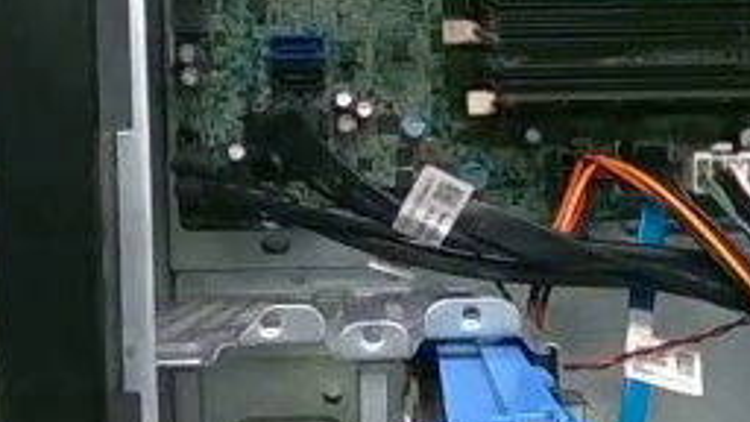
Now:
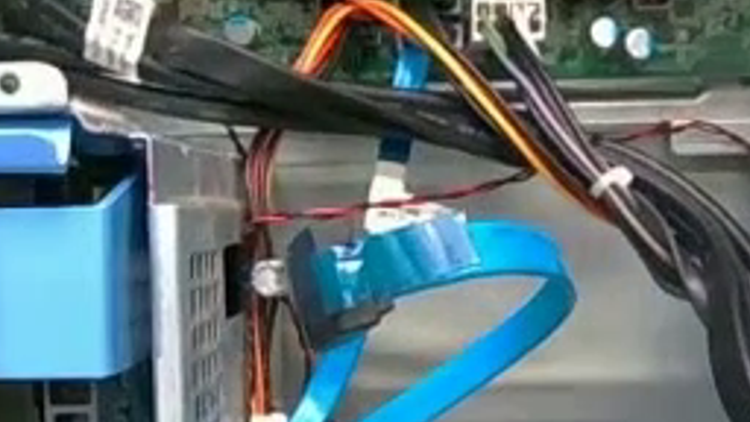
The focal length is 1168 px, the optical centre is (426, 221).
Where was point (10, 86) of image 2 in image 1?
[472, 316]
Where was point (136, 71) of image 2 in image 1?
[441, 240]
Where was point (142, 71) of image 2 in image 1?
[447, 241]
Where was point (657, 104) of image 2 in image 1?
out of view
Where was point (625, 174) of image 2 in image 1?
out of view
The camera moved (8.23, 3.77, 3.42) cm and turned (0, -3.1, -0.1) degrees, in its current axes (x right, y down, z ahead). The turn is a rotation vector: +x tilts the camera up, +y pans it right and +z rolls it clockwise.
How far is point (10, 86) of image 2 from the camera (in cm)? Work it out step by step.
Match in image 1: (472, 316)
Lens distortion: small
With the camera's turn undone = (472, 316) rotated by (0, 3.1, 0.1) degrees = (535, 316)
Parallax in x = 535 - 10 = 525 px
Pixels from centre = 535 - 426 = 109 px
Depth = (focal length × move right - pixels from centre × move ahead) / parallax = (1168 × 8.23 - 109 × 3.42) / 525 = (9612.64 - 372.78) / 525 = 9239.86 / 525 = 17.6 cm
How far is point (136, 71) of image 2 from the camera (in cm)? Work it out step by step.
Match in image 1: (441, 240)
Lens distortion: small
With the camera's turn undone = (441, 240) rotated by (0, 3.1, 0.1) degrees = (504, 240)
Parallax in x = 504 - 136 = 368 px
Pixels from centre = 504 - 426 = 78 px
Depth = (focal length × move right - pixels from centre × move ahead) / parallax = (1168 × 8.23 - 78 × 3.42) / 368 = (9612.64 - 266.76) / 368 = 9345.88 / 368 = 25.4 cm
